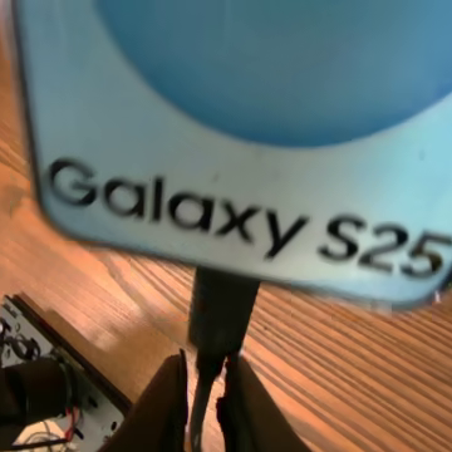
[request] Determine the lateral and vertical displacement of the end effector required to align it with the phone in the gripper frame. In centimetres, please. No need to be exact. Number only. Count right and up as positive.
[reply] 1, 6
